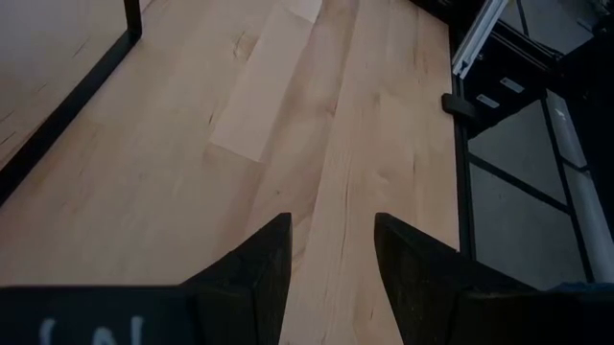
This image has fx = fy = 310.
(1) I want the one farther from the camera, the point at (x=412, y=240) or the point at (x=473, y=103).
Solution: I think the point at (x=473, y=103).
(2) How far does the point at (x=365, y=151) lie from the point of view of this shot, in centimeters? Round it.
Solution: 29 cm or so.
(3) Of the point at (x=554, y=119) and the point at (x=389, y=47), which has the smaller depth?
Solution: The point at (x=389, y=47), by the look of it.
